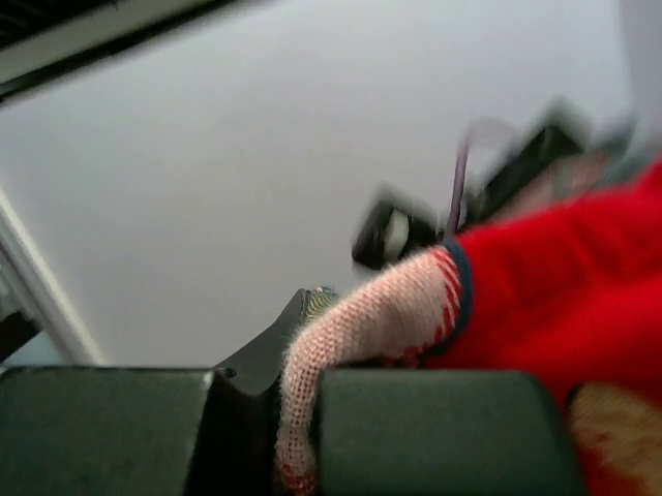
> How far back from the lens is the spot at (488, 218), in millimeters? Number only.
277
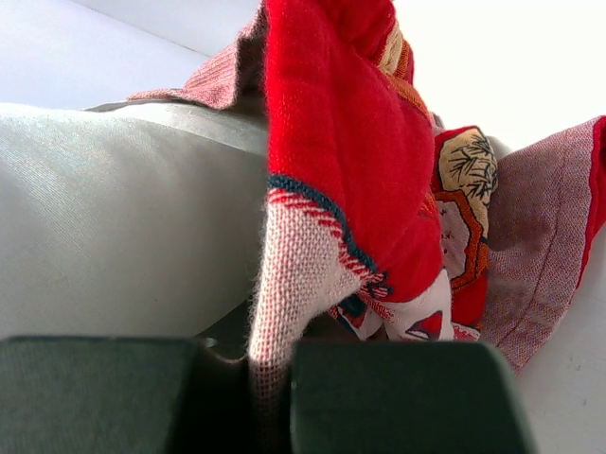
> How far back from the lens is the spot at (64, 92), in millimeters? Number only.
748
